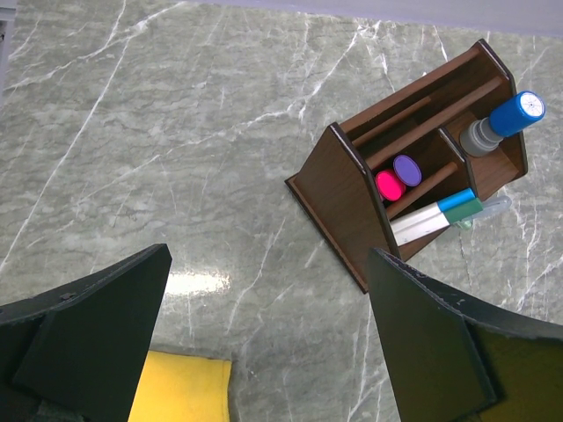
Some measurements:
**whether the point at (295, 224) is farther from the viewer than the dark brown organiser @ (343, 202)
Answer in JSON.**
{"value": true}

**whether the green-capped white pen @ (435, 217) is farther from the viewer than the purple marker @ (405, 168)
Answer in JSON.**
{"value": true}

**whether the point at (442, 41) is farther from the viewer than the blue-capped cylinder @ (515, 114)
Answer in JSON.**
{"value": true}

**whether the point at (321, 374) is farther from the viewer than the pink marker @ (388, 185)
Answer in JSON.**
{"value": true}

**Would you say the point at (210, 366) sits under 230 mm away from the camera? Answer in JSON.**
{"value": false}

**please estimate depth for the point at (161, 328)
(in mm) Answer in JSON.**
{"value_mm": 324}

